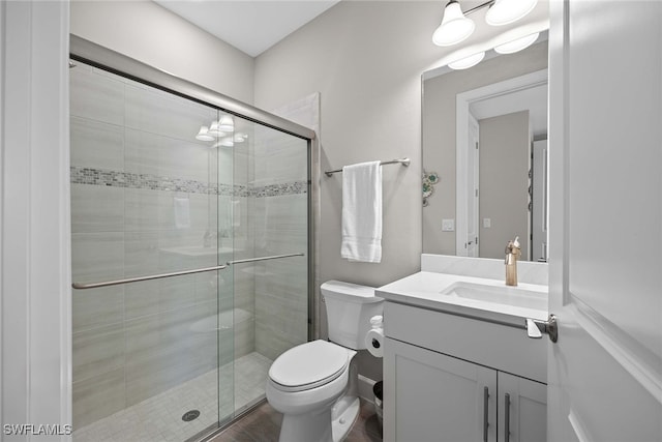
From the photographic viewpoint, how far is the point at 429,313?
1.01m

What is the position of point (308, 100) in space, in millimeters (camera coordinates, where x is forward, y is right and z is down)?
(2113, -168, -905)

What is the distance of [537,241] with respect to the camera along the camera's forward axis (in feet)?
4.06

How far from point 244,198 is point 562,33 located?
1.56 metres

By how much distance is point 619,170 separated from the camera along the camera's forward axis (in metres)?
0.33

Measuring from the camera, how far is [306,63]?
83.7 inches

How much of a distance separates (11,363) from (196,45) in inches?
91.1

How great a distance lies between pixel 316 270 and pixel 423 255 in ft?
2.72

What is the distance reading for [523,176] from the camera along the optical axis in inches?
50.6

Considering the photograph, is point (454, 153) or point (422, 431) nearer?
point (422, 431)

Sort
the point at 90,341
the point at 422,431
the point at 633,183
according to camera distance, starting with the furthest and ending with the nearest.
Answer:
the point at 90,341, the point at 422,431, the point at 633,183

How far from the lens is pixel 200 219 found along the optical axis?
157 centimetres

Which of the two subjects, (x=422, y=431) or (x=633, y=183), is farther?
(x=422, y=431)

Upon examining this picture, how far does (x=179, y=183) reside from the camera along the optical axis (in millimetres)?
1519

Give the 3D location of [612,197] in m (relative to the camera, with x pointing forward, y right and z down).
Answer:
(0.34, 0.35, -0.03)

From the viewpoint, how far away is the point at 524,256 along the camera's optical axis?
126cm

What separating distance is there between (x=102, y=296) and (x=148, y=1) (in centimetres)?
188

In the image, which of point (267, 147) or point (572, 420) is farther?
point (267, 147)

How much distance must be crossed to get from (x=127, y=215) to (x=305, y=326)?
133 centimetres

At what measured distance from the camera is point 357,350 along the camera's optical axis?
5.27 ft

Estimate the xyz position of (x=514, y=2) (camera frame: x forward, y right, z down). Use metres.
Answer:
(1.19, 0.78, -0.93)

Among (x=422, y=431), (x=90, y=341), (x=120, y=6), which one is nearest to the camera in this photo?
(x=422, y=431)

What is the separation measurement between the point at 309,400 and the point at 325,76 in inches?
78.1
